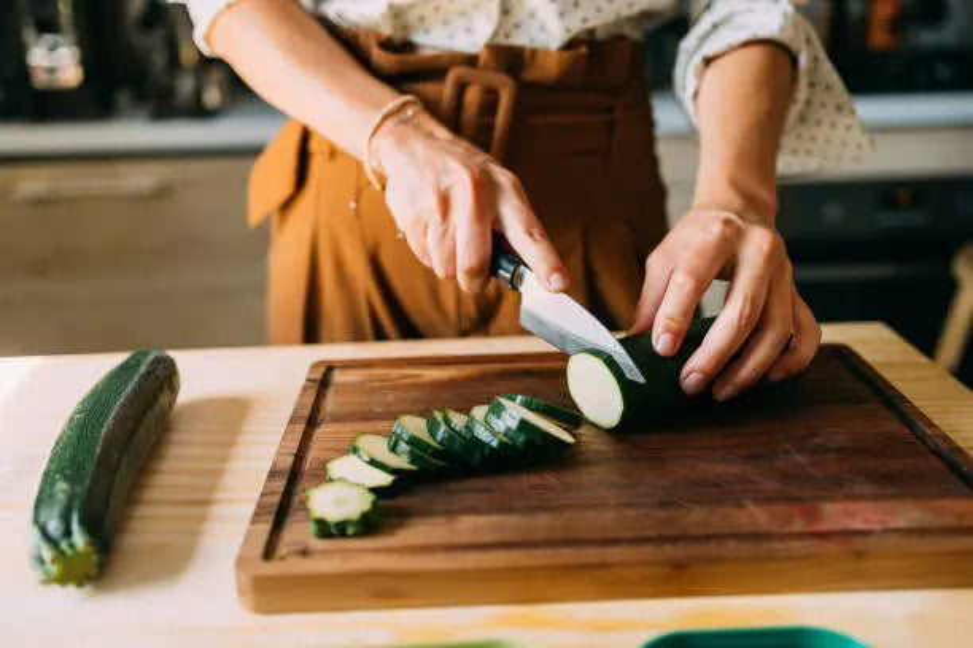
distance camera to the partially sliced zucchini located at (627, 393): 94.7 cm.
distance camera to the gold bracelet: 103.1 cm.
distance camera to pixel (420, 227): 99.9 cm.
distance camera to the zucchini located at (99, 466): 87.9 cm.
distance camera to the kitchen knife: 102.0 cm.
